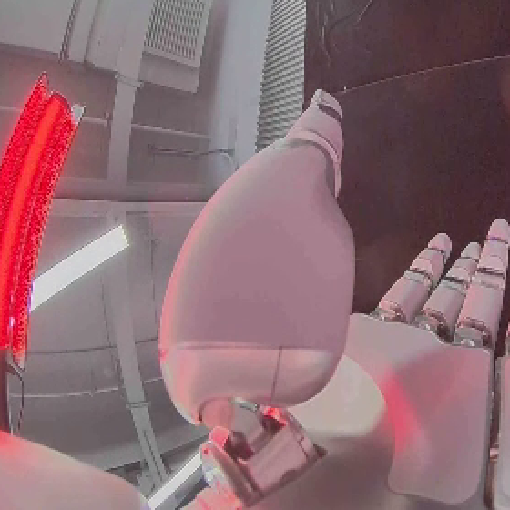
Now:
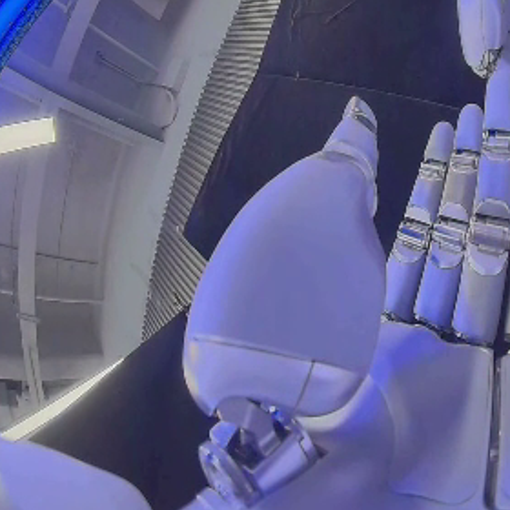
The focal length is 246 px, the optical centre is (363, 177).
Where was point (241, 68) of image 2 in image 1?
[287, 103]
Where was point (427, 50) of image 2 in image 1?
[475, 4]
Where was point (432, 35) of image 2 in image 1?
out of view
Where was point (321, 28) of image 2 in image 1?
[356, 29]
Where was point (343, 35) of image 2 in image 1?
[381, 26]
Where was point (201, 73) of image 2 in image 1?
[250, 124]
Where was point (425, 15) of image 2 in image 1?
out of view
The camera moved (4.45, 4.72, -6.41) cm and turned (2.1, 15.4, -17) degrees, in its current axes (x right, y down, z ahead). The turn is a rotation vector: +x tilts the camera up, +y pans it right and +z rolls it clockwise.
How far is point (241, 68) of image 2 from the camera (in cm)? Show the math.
Same point in image 1: (287, 103)
Lens distortion: too large to triangulate
Depth by eye: about 122.1 cm
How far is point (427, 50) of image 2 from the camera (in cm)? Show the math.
Same point in image 1: (475, 4)
Lens distortion: too large to triangulate
Depth by eye: about 79.4 cm
